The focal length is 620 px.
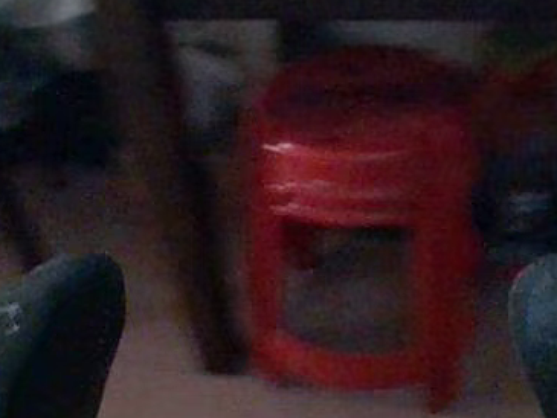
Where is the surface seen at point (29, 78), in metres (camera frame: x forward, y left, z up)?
(0.964, 0.378, 0.198)

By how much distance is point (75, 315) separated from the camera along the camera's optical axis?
0.08m

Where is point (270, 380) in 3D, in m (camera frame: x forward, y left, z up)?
(0.947, 0.011, -0.265)

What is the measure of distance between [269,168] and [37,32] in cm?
43.8

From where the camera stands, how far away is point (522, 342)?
0.311 feet

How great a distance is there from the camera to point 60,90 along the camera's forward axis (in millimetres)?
979

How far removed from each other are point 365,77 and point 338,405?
0.48 meters

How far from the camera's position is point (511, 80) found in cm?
101.6

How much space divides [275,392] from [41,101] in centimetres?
56.7

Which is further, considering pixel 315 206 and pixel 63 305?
pixel 315 206

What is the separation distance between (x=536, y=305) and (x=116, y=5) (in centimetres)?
60.7

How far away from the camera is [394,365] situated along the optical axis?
84.8cm

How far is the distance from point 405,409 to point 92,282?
2.931ft

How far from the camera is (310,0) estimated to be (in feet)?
1.90

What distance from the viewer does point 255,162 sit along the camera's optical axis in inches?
31.16

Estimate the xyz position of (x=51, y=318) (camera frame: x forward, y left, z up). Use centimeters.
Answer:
(7.2, 2.7, -1.3)

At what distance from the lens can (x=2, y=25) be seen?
947 mm

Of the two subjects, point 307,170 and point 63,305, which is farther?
point 307,170

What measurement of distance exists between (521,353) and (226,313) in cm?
84.7

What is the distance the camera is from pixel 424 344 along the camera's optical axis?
82.0cm
